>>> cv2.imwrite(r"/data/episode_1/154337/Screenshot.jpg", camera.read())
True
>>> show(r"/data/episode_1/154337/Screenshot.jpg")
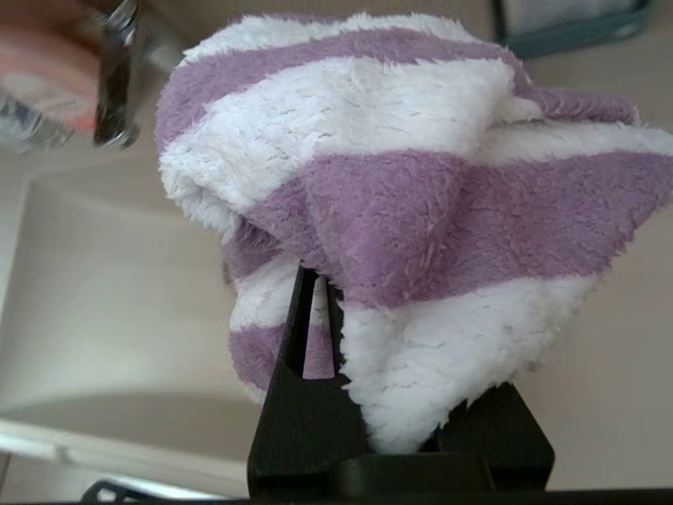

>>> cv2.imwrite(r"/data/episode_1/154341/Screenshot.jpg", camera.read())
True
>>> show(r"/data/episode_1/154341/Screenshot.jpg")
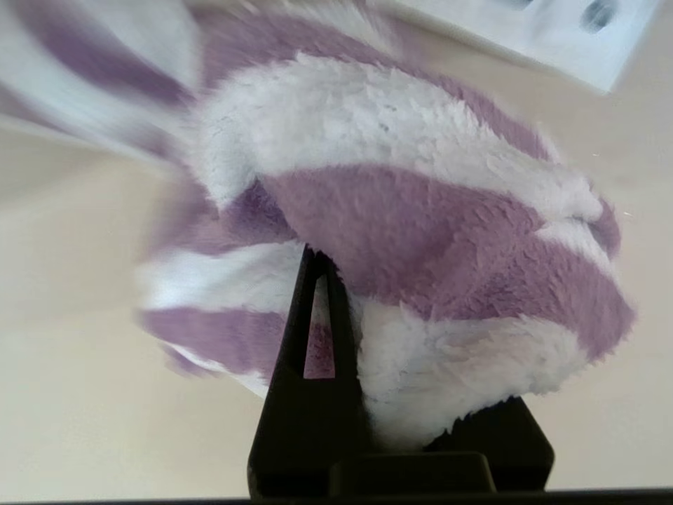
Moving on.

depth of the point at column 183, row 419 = 25.1 cm
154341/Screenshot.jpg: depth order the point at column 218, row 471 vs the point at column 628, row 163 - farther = the point at column 218, row 471
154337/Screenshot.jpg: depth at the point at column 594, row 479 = 31.8 cm
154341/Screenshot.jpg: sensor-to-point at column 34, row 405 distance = 26.8 cm
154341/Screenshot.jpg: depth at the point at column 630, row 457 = 21.8 cm
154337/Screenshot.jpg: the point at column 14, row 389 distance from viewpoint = 54.9 cm
